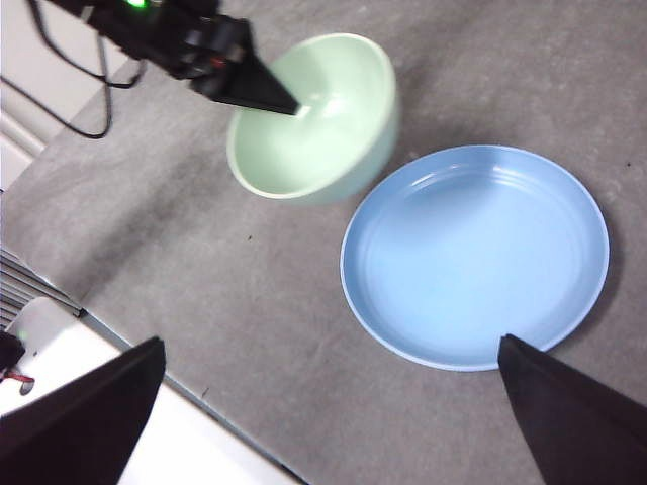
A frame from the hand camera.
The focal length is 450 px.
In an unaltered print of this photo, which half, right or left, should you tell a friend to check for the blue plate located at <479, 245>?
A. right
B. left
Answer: A
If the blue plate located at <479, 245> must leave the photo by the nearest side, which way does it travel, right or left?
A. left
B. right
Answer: B
